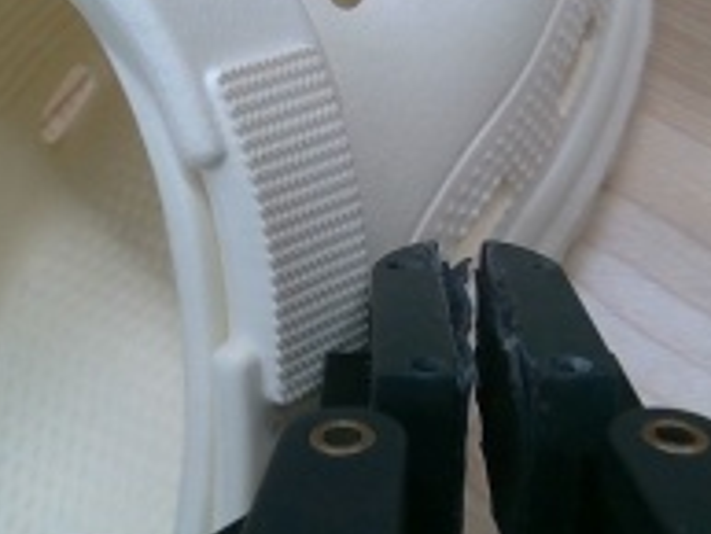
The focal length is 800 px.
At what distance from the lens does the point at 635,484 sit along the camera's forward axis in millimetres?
64

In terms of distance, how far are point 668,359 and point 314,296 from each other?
85mm

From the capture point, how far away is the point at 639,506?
0.207 ft

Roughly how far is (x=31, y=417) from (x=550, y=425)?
12.8cm

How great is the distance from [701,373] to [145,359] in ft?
0.37

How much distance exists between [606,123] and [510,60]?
43 mm

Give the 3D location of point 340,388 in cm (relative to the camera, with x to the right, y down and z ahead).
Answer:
(-0.1, 1.3, 8.7)

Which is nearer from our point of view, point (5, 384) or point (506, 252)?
point (506, 252)

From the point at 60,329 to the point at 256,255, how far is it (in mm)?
102

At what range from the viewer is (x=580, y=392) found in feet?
0.24

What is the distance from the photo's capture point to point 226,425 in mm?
92

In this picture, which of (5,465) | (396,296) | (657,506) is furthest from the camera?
(5,465)

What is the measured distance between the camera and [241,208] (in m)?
0.09

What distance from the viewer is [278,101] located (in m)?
0.09

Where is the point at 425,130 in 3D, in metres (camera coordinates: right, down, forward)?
(0.010, -0.019, 0.113)

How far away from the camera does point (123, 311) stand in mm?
175

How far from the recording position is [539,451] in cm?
7.5

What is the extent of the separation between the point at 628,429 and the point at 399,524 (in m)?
0.02

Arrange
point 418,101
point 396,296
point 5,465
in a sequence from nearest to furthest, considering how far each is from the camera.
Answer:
point 396,296
point 418,101
point 5,465

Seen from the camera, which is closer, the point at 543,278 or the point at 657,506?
the point at 657,506

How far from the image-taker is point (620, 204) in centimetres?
16.0

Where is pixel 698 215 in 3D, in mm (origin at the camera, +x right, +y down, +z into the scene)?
(68, -10, 155)

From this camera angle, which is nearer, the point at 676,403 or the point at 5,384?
the point at 676,403
